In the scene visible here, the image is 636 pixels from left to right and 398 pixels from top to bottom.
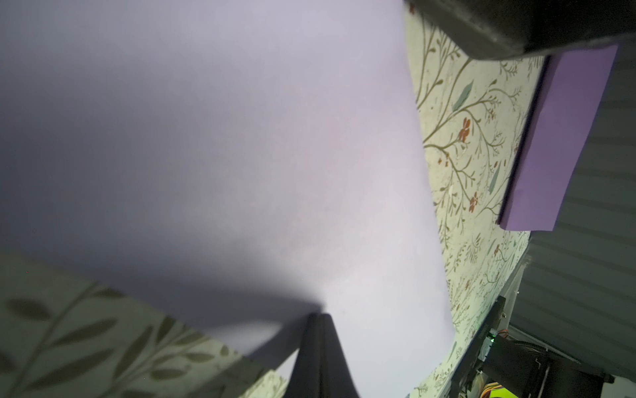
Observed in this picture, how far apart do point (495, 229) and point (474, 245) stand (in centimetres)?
6.8

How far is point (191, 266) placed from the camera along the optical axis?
60 millimetres

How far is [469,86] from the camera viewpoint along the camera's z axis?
13.9 cm

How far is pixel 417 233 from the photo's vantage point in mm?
137

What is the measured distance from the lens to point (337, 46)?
0.068 meters

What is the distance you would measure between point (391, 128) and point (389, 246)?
0.055 m

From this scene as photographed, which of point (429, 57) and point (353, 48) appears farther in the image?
point (429, 57)

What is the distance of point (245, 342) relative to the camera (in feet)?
0.252

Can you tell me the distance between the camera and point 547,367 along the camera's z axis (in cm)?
32.0

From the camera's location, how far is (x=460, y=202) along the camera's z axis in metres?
0.175

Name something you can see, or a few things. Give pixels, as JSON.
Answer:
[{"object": "long pale purple rectangular paper", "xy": [241, 137]}]

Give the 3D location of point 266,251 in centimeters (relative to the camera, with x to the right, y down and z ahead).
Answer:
(-1.6, 1.7, 7.3)

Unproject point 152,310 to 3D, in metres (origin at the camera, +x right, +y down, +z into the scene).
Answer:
(-0.042, 0.027, 0.057)

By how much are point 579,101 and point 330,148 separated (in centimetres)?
32.4

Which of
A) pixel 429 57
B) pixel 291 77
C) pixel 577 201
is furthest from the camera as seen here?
pixel 577 201

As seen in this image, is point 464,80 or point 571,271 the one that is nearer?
point 464,80

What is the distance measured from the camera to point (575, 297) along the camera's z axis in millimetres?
507

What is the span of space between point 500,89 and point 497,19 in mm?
144
